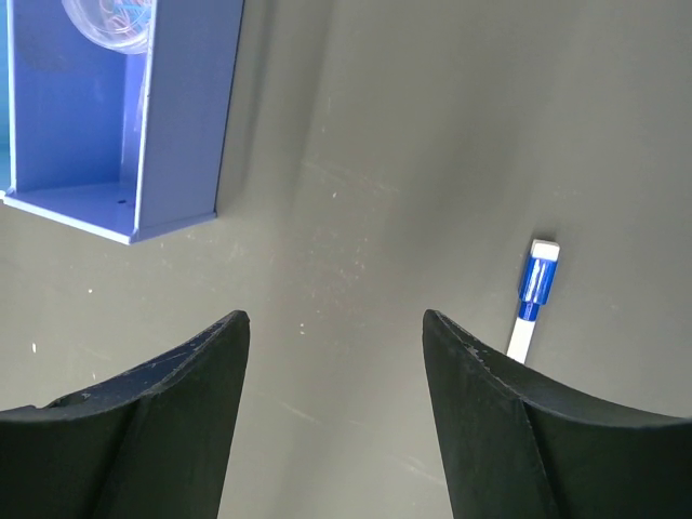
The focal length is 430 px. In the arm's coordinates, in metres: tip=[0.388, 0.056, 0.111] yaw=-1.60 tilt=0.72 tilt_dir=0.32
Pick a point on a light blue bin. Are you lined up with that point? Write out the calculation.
Light blue bin: pixel (109, 167)
Going straight down, the gripper lands at: (386, 266)
Error right in the picture ≈ -0.173 m
Error up in the picture ≈ 0.055 m
Picture right, in the arm's axes = (cos(yaw), sin(yaw)) = (cos(-1.60), sin(-1.60)) = (-0.029, -1.000)
Picture up, in the arm's axes = (-sin(yaw), cos(yaw)) = (1.000, -0.029)
Move = error right × picture right + error up × picture up = -0.173 × (-0.029, -1.000) + 0.055 × (1.000, -0.029) = (0.060, 0.171) m
Target = tip + move = (0.388, 0.056) + (0.060, 0.171) = (0.448, 0.227) m
Length of the move = √(0.060² + 0.171²) = 0.181 m
Lined up (within 0.02 m)? 0.181 ≥ 0.02, so no
